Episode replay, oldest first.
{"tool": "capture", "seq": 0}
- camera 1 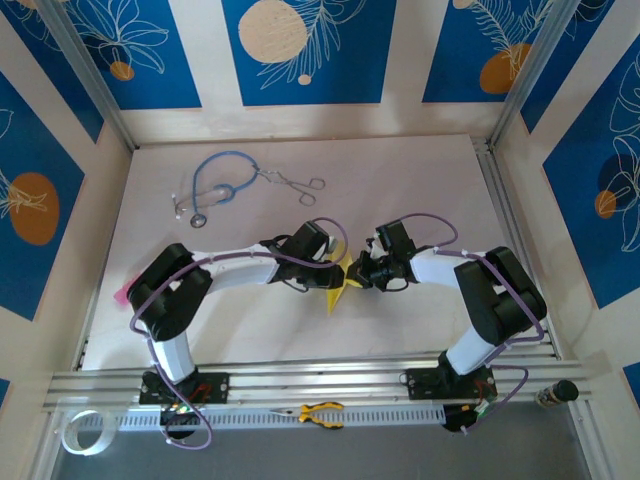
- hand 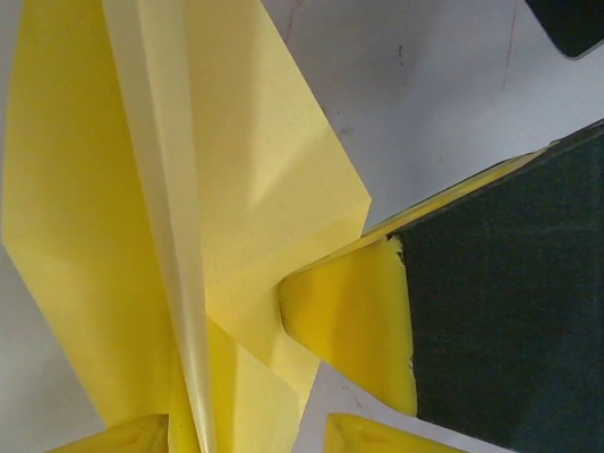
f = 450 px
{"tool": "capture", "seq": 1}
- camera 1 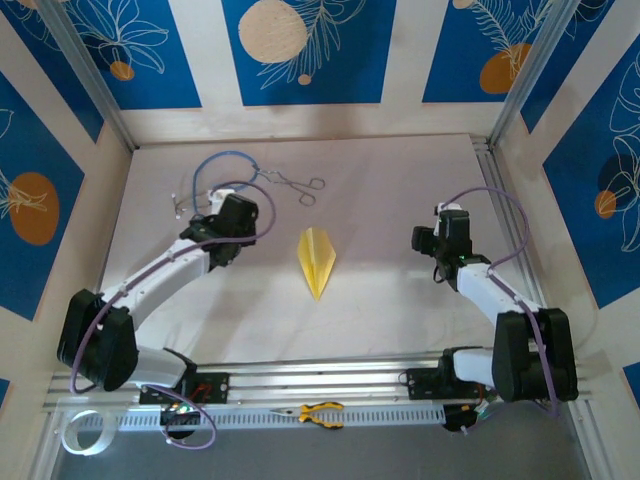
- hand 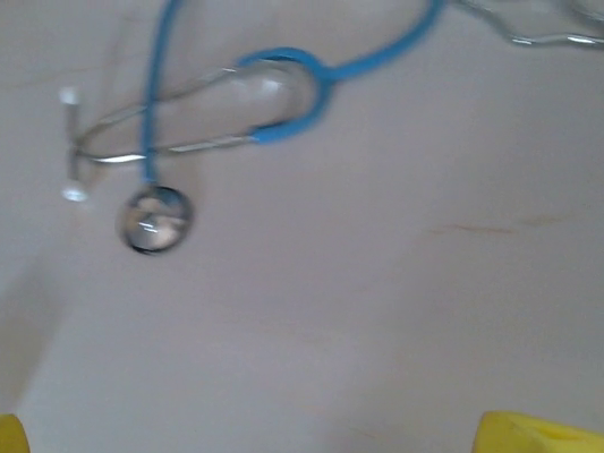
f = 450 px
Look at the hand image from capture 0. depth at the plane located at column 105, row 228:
10 cm
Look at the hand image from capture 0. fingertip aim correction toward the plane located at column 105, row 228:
Left by 3 cm, up by 4 cm
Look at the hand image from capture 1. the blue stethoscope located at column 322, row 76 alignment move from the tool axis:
Right by 5 cm, up by 6 cm
